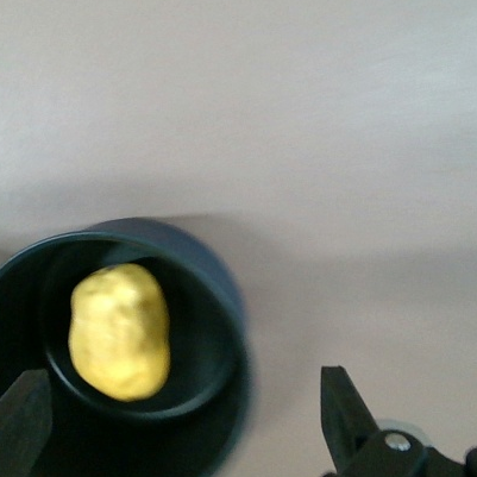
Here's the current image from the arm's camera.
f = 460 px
How far are the gripper fingertips from the yellow potato at x=119, y=347? (Unit: centimeters) Answer in JSON.
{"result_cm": 13.4}

